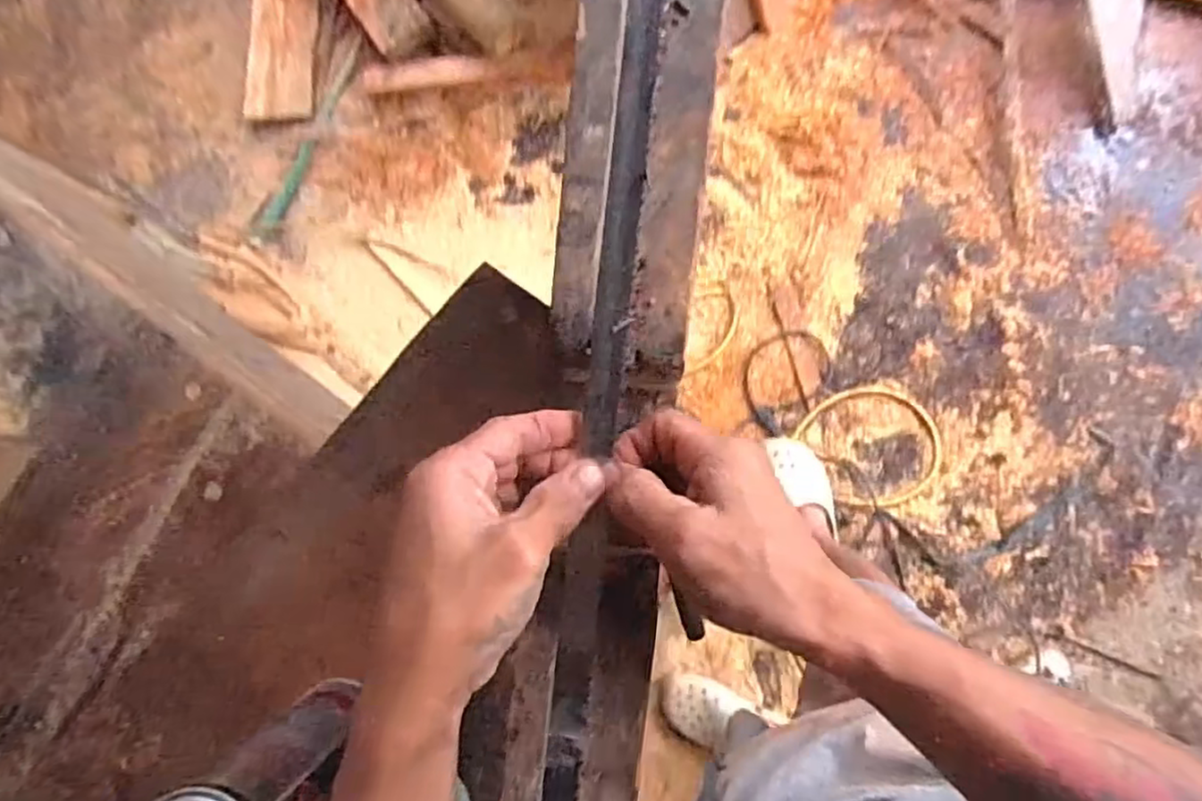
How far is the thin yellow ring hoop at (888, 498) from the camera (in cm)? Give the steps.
Opposite edges: (834, 392), (922, 497)
Physical size ≈ 25.8 cm
Size in pixels = sqrt((922 - 834)^2 + (497 - 392)^2) = 137 px
Focal length ≈ 710 px
Distance from the camera = focal length * physical size / size in pixels = 710 * 25.8 / 137 = 133.7 cm
